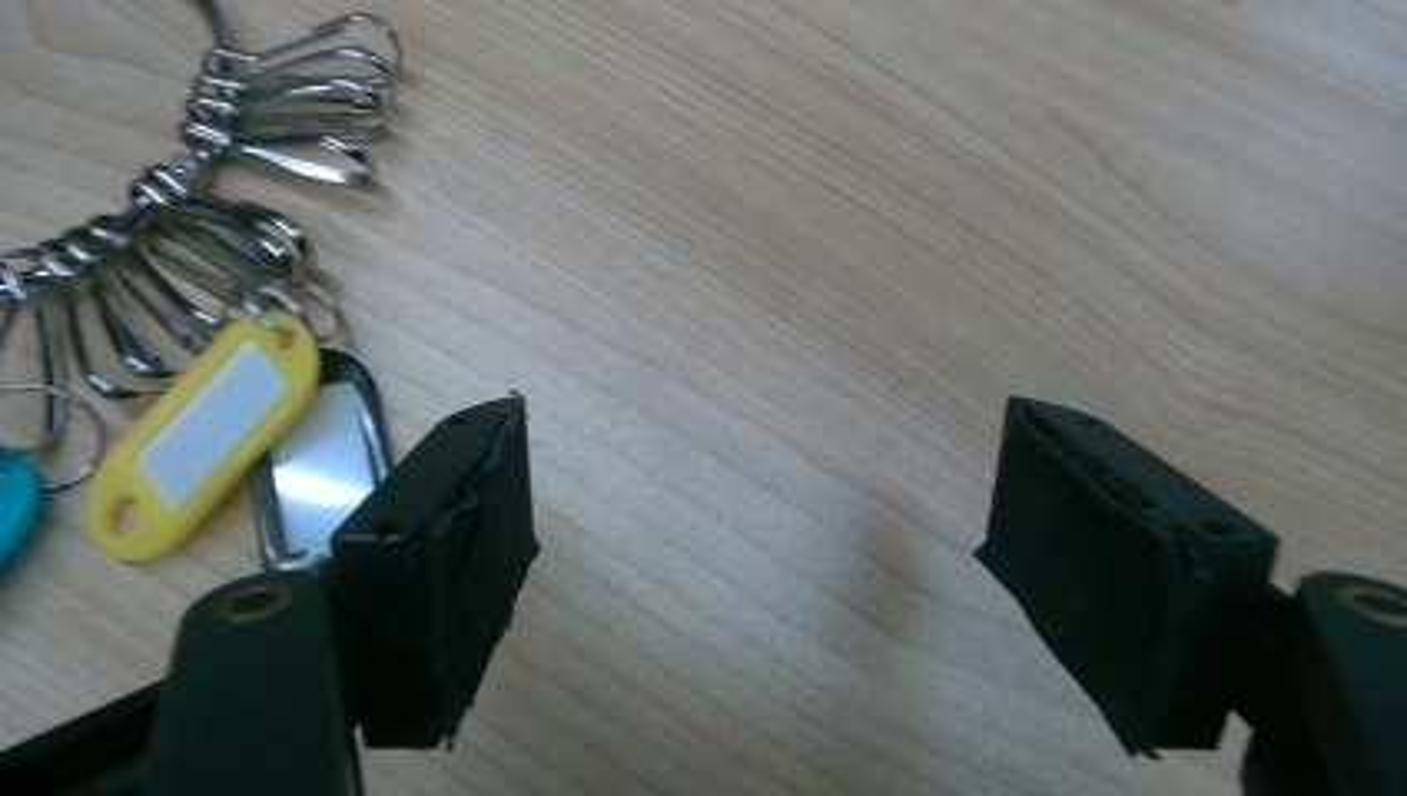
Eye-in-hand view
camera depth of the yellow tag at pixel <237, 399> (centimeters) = 12
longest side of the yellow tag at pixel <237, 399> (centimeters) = 5
